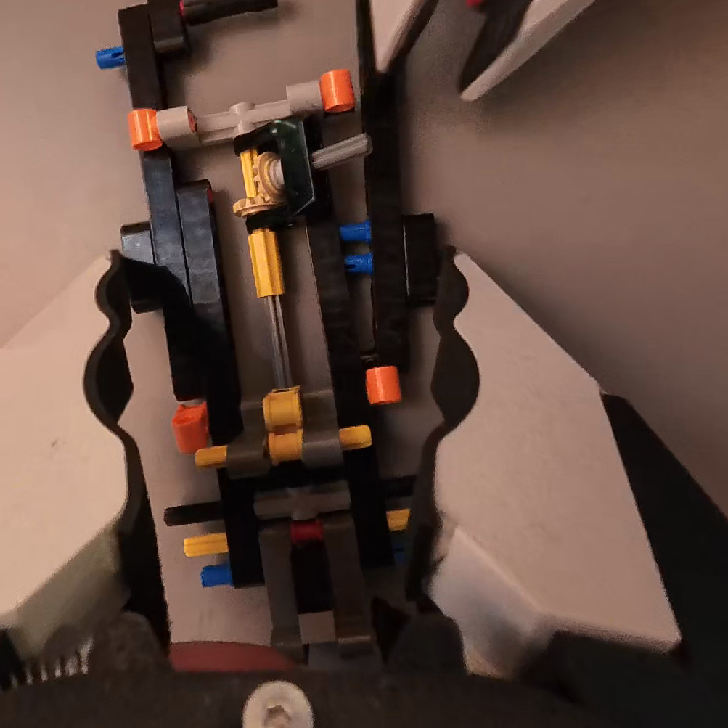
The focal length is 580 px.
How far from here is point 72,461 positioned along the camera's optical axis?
75 millimetres

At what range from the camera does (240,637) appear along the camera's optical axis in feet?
0.517

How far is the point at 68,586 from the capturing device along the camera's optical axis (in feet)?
0.207

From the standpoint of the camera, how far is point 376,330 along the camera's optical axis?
148 mm

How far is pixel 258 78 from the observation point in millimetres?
149

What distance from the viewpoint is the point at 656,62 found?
155 millimetres

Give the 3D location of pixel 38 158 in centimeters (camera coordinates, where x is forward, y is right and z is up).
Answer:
(14.7, -9.1, 5.7)

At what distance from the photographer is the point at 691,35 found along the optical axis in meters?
0.155

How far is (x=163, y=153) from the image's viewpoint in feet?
0.455

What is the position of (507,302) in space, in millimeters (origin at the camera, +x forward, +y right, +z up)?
(115, 26, 12)

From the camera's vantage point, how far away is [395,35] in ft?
0.393

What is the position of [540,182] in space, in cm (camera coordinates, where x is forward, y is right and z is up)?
(15.5, 4.4, 4.8)
